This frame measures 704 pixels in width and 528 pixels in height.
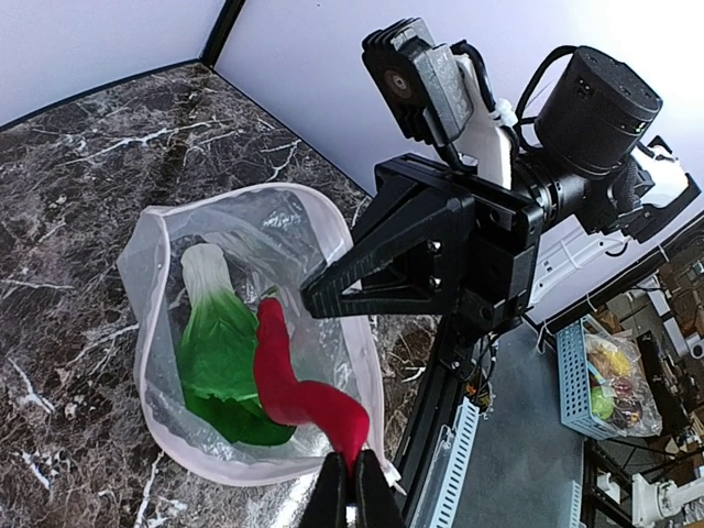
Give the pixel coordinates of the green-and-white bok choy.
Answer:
[220,352]

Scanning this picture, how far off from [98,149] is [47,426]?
1.227 ft

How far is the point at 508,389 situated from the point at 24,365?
28.82 inches

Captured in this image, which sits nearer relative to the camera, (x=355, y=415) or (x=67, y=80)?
(x=355, y=415)

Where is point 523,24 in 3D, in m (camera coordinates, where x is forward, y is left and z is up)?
(0.504, -0.309, 0.412)

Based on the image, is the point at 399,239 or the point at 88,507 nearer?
the point at 399,239

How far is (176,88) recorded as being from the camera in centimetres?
60.4

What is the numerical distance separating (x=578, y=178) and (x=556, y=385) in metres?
0.710

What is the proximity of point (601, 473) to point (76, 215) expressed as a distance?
1.114m

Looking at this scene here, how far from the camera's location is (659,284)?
1.980 ft

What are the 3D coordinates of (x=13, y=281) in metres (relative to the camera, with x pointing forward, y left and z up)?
(0.294, 0.349, -0.017)

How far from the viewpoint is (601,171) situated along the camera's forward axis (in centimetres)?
17.9

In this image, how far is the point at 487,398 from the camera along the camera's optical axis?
587 mm

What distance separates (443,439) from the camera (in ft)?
1.604

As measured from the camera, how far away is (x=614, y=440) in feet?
2.437

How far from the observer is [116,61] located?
0.516m

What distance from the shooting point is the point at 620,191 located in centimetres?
21.5

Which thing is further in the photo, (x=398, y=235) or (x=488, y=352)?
(x=488, y=352)
